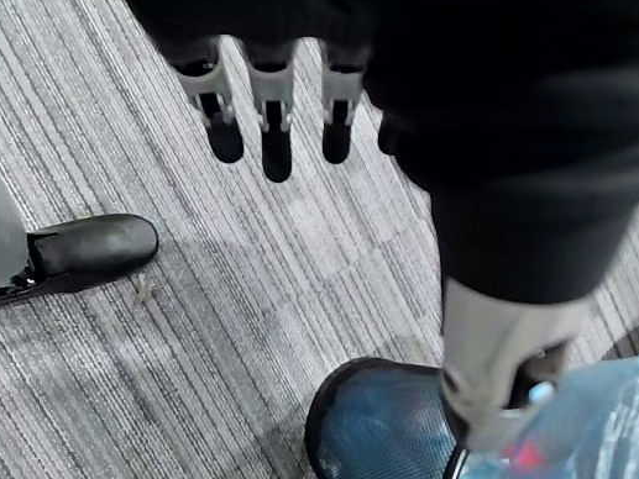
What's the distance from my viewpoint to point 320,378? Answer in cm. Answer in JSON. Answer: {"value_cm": 49.0}
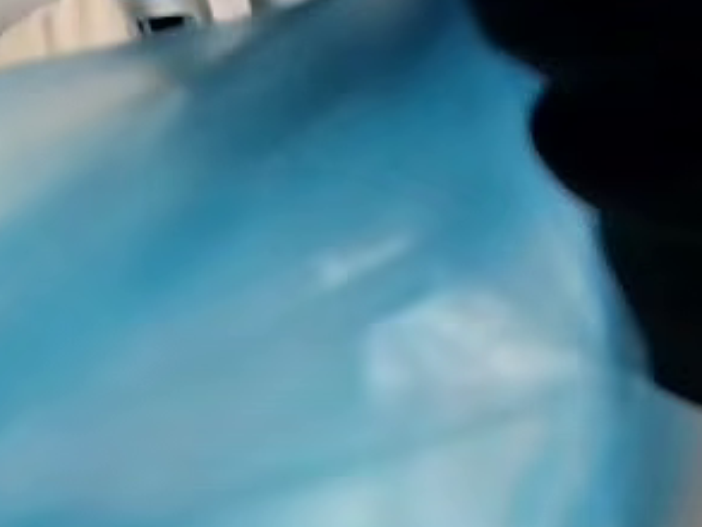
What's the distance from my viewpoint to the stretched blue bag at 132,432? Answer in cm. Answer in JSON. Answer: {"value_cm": 14.9}
